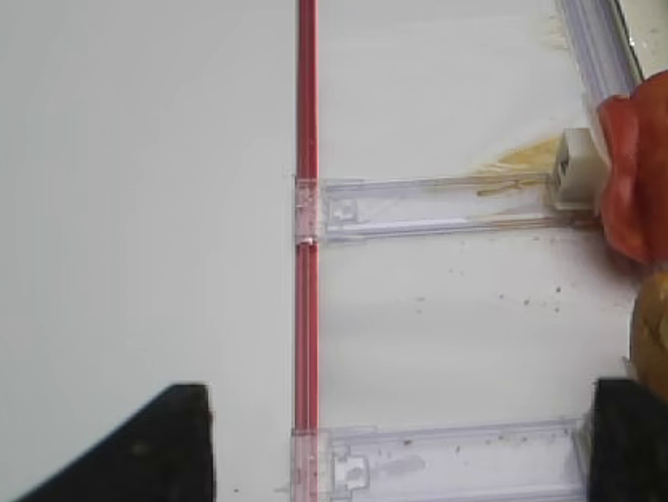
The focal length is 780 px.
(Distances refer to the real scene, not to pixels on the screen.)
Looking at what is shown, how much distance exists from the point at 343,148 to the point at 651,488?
352 mm

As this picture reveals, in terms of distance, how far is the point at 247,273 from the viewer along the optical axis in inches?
15.44

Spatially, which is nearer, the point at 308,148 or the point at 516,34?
the point at 308,148

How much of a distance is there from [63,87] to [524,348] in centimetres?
30.6

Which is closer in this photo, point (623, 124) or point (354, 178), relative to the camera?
point (623, 124)

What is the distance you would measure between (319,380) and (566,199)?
0.497 feet

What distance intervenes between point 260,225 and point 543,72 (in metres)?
0.189

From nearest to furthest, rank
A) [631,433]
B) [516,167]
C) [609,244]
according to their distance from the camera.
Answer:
[631,433], [609,244], [516,167]

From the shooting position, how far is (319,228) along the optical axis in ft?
1.324

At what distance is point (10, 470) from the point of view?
0.348 meters

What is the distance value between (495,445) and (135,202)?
22.3 cm

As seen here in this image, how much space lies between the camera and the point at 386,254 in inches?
15.42

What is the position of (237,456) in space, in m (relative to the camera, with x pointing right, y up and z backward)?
(-0.041, -0.088, -0.341)

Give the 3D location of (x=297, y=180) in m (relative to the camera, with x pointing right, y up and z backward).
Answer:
(-0.020, 0.038, -0.423)

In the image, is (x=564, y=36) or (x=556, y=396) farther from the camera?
(x=564, y=36)

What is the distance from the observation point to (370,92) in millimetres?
454

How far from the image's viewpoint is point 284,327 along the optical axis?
0.373 meters

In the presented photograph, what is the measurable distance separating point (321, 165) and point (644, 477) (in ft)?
1.128

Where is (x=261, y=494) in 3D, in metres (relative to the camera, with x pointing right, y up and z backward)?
(-0.030, -0.101, -0.331)

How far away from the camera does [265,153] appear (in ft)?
1.428

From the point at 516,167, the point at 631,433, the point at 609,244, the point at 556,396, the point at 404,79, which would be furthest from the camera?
the point at 404,79

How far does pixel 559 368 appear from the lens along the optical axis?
34.9 centimetres

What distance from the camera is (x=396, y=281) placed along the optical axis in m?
0.382
